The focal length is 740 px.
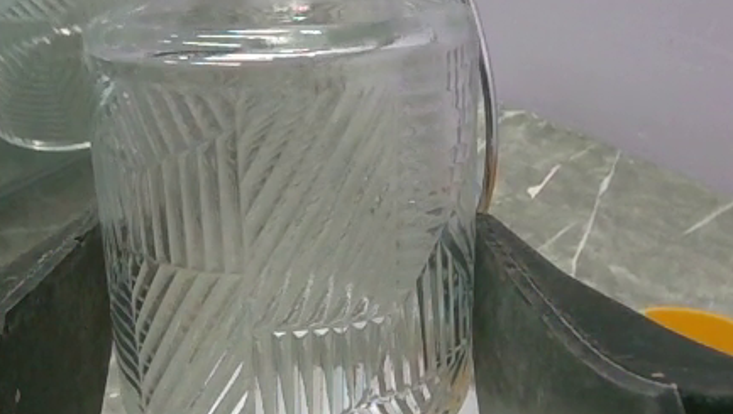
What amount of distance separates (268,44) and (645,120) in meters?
0.541

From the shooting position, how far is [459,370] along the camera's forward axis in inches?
5.23

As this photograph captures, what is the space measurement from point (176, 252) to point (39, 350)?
0.023 meters

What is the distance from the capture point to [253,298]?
111mm

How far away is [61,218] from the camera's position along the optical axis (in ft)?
1.666

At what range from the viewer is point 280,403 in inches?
4.64

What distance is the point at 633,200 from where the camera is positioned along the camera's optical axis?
563 mm

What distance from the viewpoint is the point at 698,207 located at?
1.843 feet

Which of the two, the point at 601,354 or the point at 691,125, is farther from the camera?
the point at 691,125

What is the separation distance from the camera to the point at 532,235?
52.7 centimetres

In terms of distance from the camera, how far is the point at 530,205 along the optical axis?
21.71 inches

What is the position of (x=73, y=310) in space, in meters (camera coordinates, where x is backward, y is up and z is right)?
(-0.108, -0.015, -0.043)

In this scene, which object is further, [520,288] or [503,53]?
[503,53]

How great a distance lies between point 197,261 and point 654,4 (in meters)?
0.511

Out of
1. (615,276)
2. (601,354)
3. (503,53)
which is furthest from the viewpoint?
(503,53)

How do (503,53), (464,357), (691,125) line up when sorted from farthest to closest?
(503,53) → (691,125) → (464,357)

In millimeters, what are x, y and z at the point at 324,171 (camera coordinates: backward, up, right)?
(-105, 5, -6)

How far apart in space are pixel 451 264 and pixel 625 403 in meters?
0.056

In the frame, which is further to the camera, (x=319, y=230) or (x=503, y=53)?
(x=503, y=53)

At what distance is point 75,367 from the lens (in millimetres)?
110

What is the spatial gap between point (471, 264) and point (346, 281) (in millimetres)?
27

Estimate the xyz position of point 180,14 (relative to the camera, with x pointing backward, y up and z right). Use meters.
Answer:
(-0.103, 0.028, -0.027)
